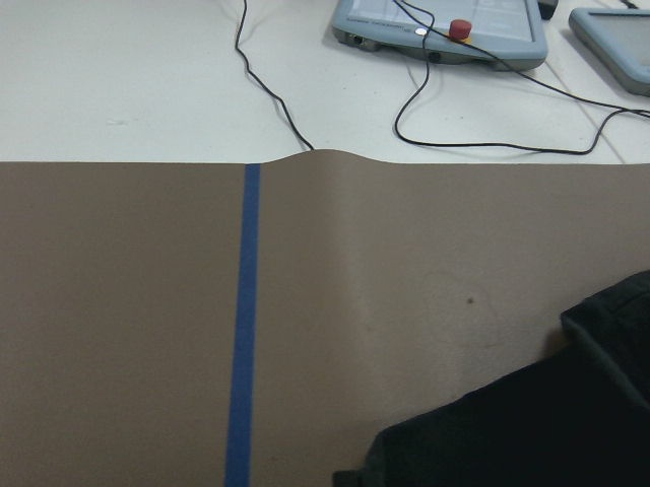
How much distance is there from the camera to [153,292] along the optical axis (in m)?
0.248

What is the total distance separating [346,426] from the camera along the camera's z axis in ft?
0.682

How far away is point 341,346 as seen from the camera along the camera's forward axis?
234 millimetres

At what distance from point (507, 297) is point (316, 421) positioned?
0.128 metres

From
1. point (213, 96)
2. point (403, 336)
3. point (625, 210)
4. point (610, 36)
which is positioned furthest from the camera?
point (610, 36)

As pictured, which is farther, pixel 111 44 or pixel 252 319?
pixel 111 44

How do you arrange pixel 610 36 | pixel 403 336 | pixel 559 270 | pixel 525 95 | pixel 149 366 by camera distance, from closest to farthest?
pixel 149 366 < pixel 403 336 < pixel 559 270 < pixel 525 95 < pixel 610 36

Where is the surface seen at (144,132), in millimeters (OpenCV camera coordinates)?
(-193, -122, 505)

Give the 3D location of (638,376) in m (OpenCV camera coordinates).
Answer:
(0.149, 0.062, 0.224)

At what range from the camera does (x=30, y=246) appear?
0.864 ft

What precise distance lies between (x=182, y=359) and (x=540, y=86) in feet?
1.983

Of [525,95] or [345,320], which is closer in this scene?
[345,320]

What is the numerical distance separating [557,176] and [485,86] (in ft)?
1.090

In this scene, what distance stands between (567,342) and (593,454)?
0.062 metres

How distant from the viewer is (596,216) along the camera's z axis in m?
0.311

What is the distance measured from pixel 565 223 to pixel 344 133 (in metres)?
0.288

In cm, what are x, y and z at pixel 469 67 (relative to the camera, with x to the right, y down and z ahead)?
(19.9, -24.7, 65.2)

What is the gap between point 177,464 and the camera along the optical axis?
0.634 ft

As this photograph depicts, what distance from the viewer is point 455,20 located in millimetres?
628

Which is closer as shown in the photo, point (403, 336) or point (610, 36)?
point (403, 336)

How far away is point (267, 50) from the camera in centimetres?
64.8

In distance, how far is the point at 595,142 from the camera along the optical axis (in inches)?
21.90

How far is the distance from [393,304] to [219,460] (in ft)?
0.374
